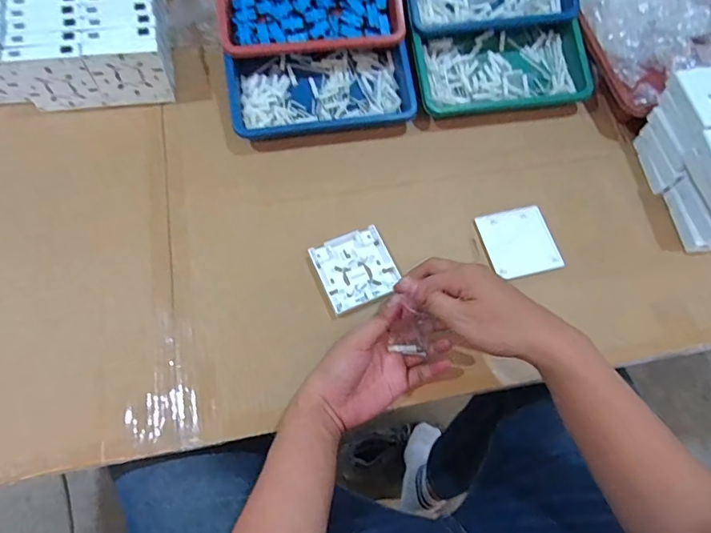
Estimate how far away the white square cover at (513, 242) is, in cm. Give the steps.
Endpoints: (484, 249), (551, 234)
True span: about 8.6 cm
Span in pixels = sqrt((551 - 484)^2 + (249 - 234)^2) = 69 px
Focal length: about 470 px
Distance = focal length * true span / span in pixels = 470 * 8.6 / 69 = 58.6 cm
